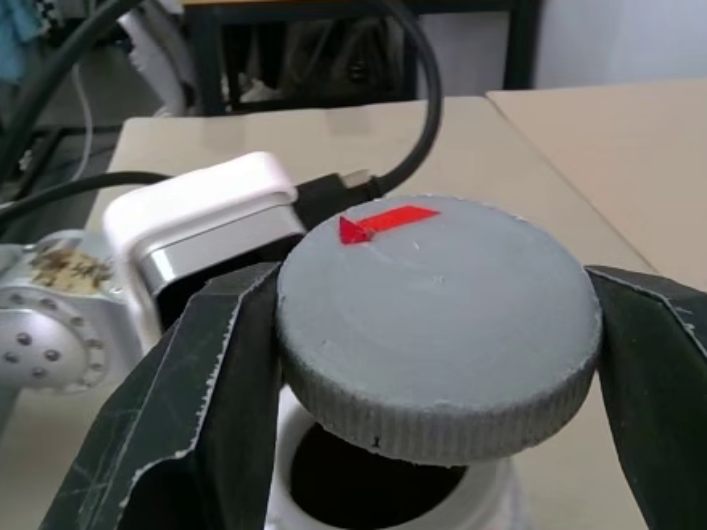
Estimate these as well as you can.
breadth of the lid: 4.4 centimetres.
